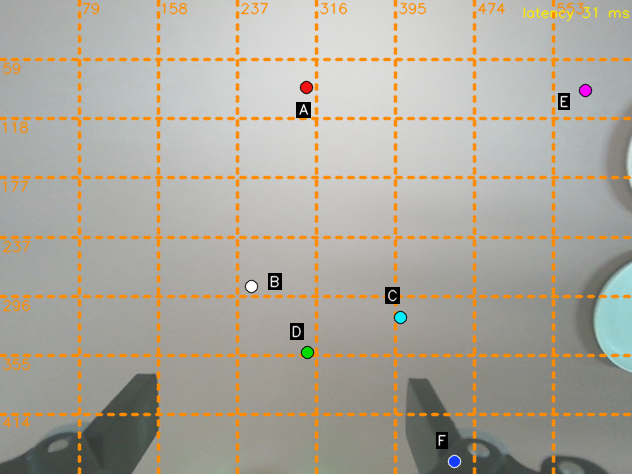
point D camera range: 26.0 inches.
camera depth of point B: 25.1 inches.
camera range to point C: 25.6 inches.
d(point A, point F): 21.4 inches.
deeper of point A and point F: Point A.
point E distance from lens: 22.9 inches.
